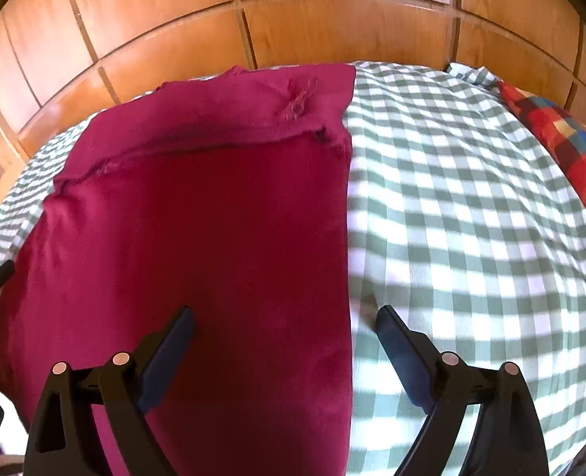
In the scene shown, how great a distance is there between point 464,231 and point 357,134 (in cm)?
12.2

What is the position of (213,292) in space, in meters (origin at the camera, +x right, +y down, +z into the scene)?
(-0.043, 0.030, 0.129)

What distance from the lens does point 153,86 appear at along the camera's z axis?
1.428 ft

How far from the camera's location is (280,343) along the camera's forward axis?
4.30 inches

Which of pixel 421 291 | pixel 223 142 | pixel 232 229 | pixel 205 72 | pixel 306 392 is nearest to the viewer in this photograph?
pixel 306 392

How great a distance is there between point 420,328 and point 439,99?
0.286 m

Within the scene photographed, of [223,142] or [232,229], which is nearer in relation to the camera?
[232,229]

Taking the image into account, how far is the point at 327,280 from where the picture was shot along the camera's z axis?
0.124 meters

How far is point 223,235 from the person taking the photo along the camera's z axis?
0.148 m

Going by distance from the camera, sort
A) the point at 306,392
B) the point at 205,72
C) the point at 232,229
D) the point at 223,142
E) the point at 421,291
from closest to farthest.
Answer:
the point at 306,392, the point at 421,291, the point at 232,229, the point at 223,142, the point at 205,72

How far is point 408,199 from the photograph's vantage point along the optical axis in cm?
16.2

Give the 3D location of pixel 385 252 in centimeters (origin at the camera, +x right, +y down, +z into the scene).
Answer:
(5.4, 0.8, 13.7)

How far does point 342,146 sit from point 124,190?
0.650ft

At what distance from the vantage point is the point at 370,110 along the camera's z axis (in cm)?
23.2

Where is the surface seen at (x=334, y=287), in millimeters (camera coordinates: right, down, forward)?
(21, 25, 122)

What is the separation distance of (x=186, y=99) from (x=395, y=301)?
28.1 centimetres

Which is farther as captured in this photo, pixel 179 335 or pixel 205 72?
pixel 205 72

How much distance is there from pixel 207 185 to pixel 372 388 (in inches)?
6.64

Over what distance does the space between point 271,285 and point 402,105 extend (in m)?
0.253

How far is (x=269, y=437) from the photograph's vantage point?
8.5cm

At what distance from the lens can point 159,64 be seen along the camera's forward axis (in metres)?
0.388

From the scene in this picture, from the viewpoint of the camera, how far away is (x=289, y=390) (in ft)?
0.317

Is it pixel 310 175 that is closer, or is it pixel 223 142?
pixel 310 175
